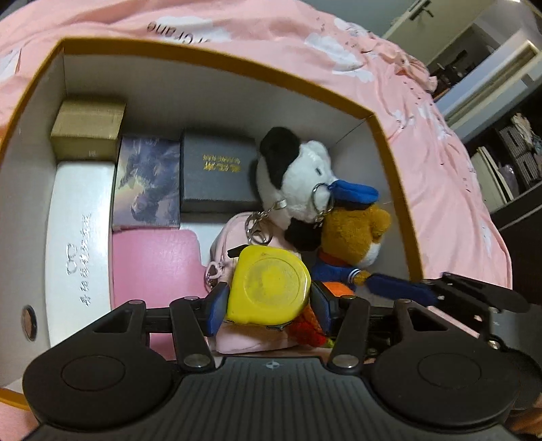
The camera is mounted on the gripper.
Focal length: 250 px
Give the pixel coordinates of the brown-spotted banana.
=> I can't tell, because I don't see any brown-spotted banana.
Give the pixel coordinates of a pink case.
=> x=156, y=268
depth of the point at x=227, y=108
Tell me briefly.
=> Roughly 21.0 cm from the viewpoint.
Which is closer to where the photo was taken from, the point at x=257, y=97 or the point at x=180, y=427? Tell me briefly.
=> It's the point at x=180, y=427.
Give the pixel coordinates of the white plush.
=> x=298, y=183
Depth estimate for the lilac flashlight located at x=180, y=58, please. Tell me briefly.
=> This image doesn't seem to have a lilac flashlight in it.
